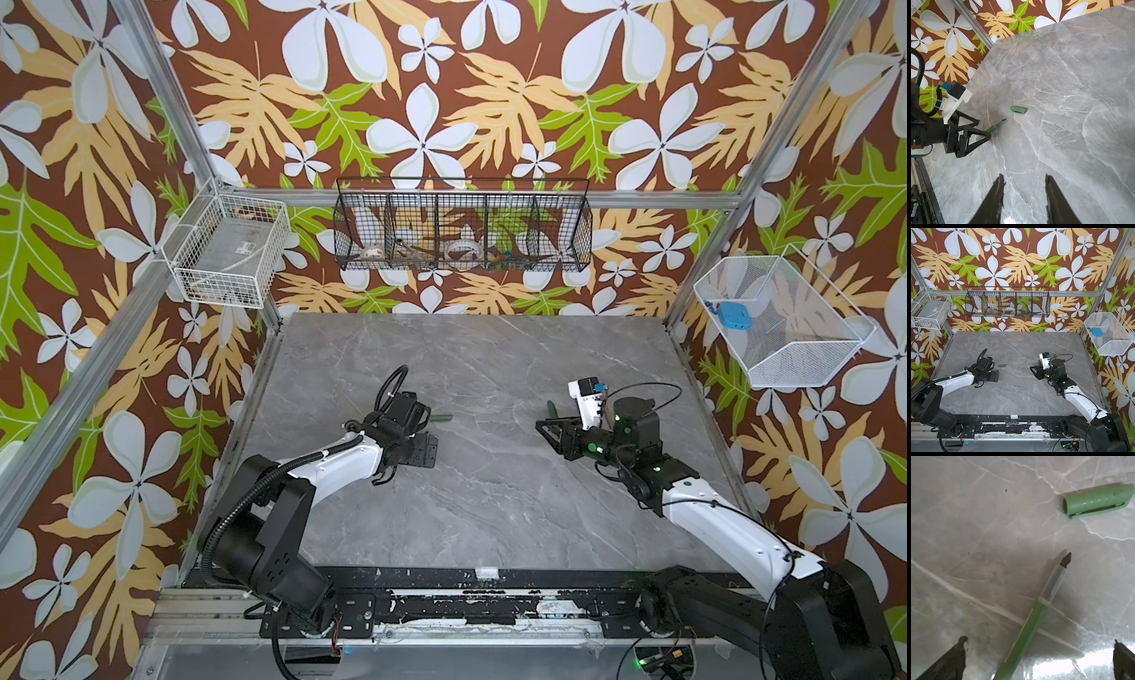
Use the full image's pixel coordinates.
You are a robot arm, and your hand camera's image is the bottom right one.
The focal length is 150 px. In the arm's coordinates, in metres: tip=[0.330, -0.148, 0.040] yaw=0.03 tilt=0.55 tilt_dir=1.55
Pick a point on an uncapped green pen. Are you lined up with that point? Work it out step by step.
Uncapped green pen: at (1030, 627)
Where the gripper would land: (1036, 636)
Gap right in the image ≈ -0.005 m
Gap up in the image ≈ 0.009 m
Image right, in the arm's axes = (cos(yaw), sin(yaw)) = (cos(0.03), sin(0.03)) = (1.000, 0.030)
Image up, in the arm's axes = (-sin(yaw), cos(yaw)) = (-0.030, 1.000)
Move = gap right × image right + gap up × image up = -0.005 × (1.000, 0.030) + 0.009 × (-0.030, 1.000) = (-0.005, 0.009) m
Target = tip + move = (0.330, -0.148) + (-0.005, 0.009) = (0.325, -0.139) m
Distance to move = √((-0.005)² + 0.009²) = 0.010 m
Lined up (within 0.02 m)? 0.010 < 0.02, so yes
